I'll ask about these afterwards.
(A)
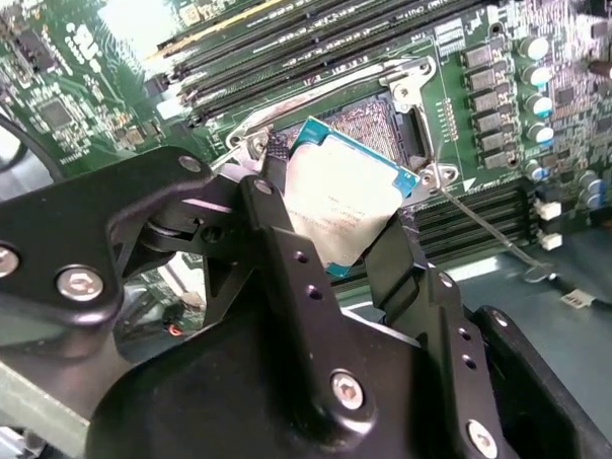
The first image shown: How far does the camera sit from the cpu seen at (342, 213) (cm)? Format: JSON {"estimate_cm": 14.5}
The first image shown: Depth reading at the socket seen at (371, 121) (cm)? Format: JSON {"estimate_cm": 18.8}
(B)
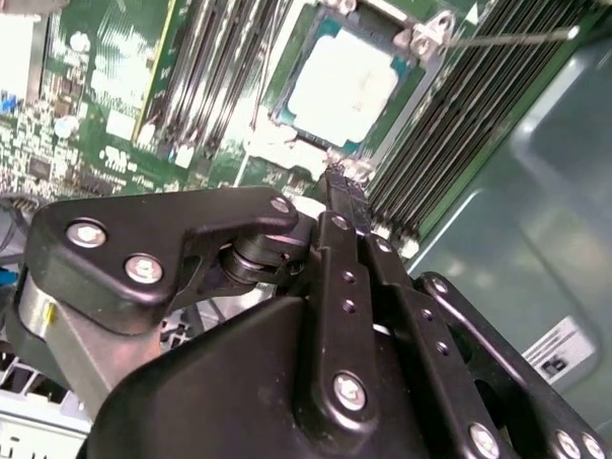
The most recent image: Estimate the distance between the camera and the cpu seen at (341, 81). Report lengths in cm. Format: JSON {"estimate_cm": 18.9}
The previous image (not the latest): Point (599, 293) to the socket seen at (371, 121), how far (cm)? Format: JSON {"estimate_cm": 13.9}
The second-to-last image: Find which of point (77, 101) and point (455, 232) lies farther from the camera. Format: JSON {"estimate": "point (455, 232)"}
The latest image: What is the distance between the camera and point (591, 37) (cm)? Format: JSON {"estimate_cm": 18.4}
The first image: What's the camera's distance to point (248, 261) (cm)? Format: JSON {"estimate_cm": 9.4}
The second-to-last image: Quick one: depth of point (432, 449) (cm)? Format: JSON {"estimate_cm": 6.8}
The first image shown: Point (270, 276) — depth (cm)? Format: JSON {"estimate_cm": 8.1}
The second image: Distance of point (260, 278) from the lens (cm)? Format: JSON {"estimate_cm": 11.1}
